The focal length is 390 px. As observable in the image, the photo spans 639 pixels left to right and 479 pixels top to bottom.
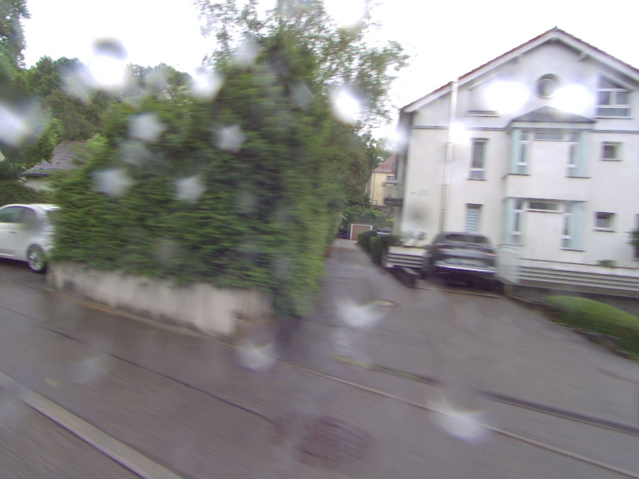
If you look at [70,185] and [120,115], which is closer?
[120,115]

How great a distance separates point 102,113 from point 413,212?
43.5ft

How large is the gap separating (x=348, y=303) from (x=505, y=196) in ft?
36.3

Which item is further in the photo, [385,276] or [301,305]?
[385,276]

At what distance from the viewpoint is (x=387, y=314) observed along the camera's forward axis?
305 inches

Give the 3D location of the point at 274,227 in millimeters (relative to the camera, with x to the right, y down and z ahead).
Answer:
(-639, -164, 5552)

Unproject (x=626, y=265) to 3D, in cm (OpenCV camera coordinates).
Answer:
(1177, 96, 1580)

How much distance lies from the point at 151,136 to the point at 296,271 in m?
3.00

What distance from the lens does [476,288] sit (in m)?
11.6

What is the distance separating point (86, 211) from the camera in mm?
6728

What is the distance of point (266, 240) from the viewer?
5.48 m

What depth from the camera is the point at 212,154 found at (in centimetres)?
540

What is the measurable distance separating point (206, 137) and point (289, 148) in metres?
1.25

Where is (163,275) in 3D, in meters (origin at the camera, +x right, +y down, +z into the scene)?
(-2.35, 0.52, 5.79)

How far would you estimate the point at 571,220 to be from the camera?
16.0 m

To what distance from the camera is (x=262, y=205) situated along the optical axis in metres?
5.39

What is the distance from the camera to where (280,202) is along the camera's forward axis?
561 cm

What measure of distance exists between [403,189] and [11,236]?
54.0 feet

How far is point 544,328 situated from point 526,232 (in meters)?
8.83

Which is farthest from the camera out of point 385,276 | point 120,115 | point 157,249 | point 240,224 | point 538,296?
point 385,276

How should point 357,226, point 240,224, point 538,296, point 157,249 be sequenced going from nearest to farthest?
point 240,224
point 157,249
point 538,296
point 357,226

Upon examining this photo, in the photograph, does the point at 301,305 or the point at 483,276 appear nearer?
the point at 301,305

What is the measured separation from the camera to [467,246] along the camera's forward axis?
11005 millimetres
